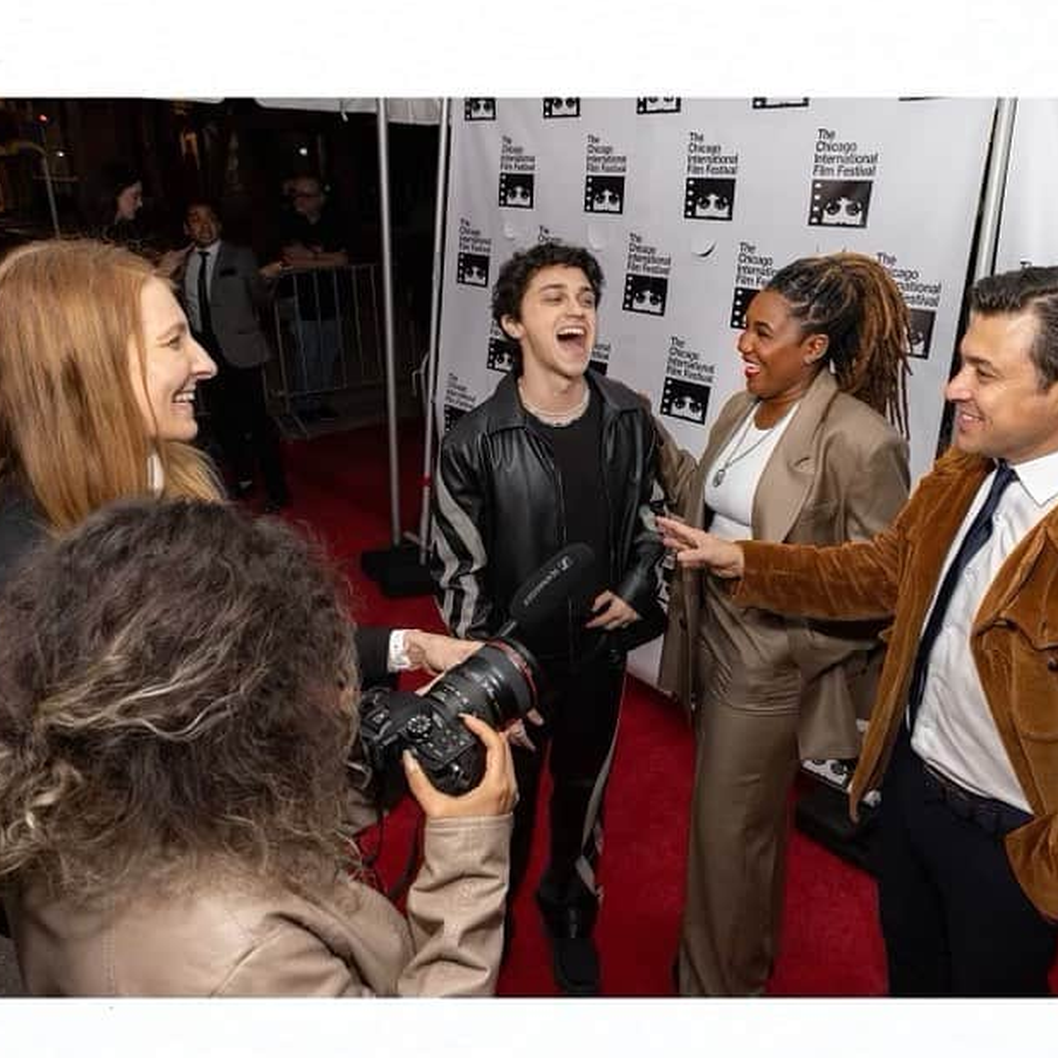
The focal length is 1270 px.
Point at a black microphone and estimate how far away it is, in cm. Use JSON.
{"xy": [551, 589], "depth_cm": 139.6}
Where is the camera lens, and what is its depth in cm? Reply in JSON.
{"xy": [491, 683], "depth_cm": 114.1}
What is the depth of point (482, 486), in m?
1.727
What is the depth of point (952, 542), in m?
1.366
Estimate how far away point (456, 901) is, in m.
1.011
